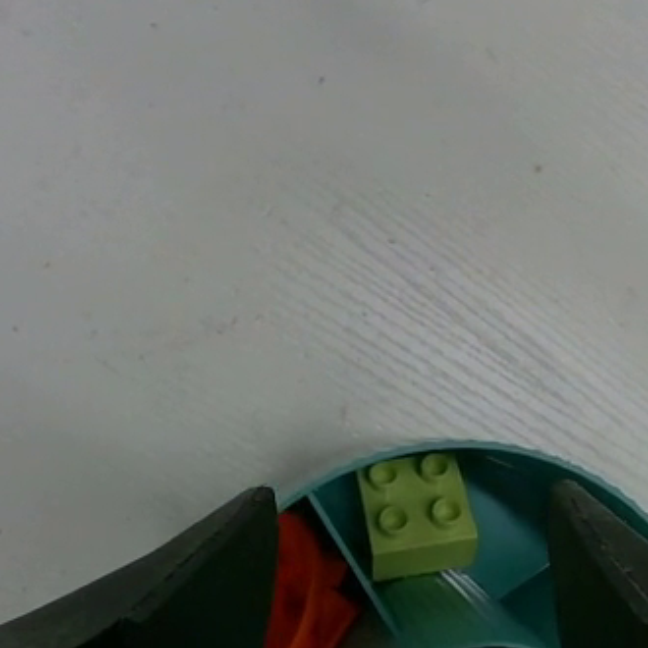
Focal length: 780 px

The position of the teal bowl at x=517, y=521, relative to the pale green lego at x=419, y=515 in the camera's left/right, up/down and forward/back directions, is 0.032 metres to the right, 0.007 metres down and 0.032 metres forward.
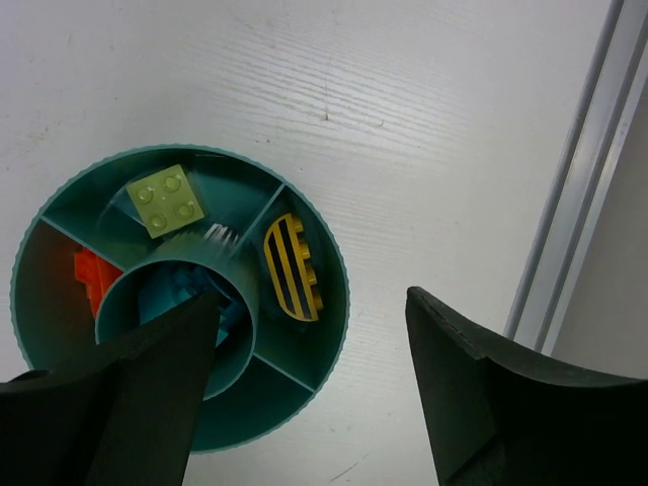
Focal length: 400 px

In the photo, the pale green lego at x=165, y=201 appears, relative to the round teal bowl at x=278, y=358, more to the left.
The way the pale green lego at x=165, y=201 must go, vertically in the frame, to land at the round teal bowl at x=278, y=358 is down.
